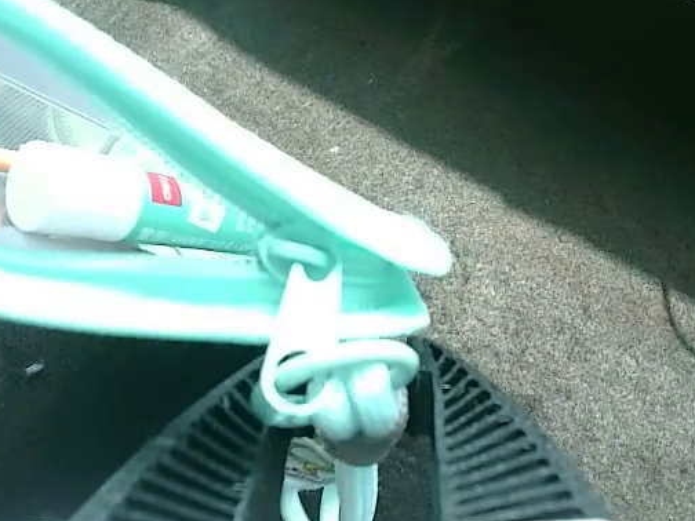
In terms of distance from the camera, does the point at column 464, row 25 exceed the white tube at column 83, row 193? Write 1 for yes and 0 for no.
1
